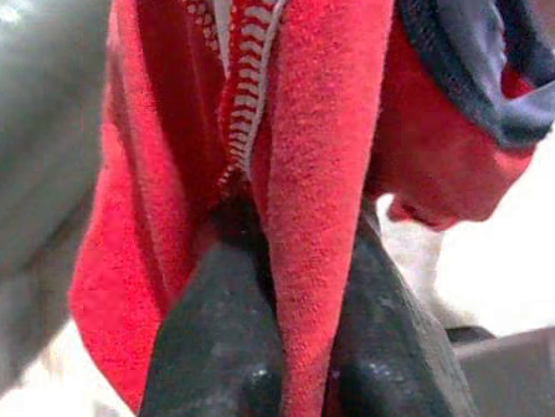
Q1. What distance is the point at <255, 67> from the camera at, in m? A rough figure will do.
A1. 0.06m

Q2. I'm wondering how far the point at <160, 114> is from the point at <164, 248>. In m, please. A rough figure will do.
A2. 0.03m

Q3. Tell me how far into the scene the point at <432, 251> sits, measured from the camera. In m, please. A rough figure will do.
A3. 0.72m

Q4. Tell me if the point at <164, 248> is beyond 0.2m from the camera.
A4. no

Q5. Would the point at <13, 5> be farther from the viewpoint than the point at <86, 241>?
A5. yes

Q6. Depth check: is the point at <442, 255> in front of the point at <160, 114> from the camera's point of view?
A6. no

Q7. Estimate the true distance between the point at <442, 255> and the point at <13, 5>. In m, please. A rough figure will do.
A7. 0.60m

